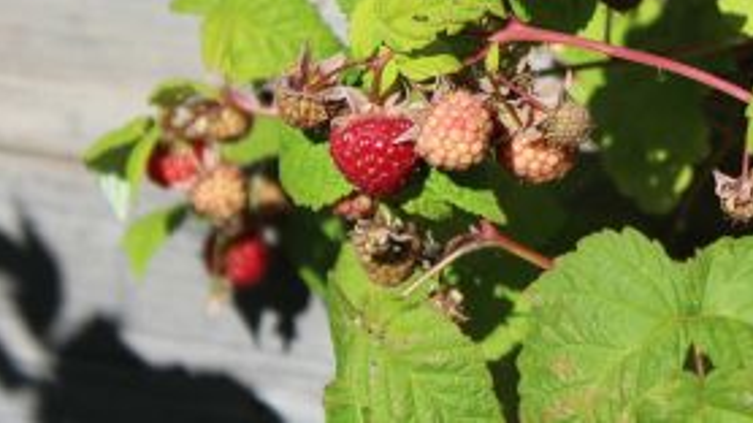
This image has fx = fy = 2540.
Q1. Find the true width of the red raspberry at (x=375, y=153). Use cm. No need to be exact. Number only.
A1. 2

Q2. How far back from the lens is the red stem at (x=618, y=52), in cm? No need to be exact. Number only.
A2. 54

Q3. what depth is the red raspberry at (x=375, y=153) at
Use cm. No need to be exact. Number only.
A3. 52

